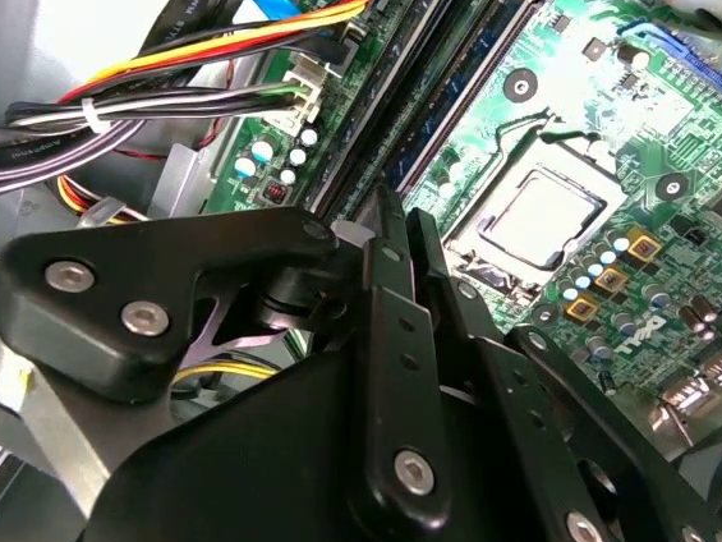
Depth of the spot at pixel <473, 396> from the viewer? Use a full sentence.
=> The range from the camera to the spot at pixel <473, 396> is 9.4 centimetres.
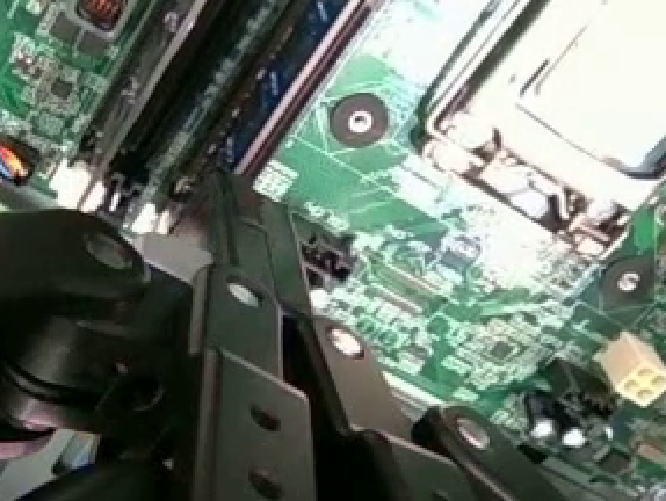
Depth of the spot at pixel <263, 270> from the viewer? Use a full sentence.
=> The range from the camera to the spot at pixel <263, 270> is 13.6 centimetres.
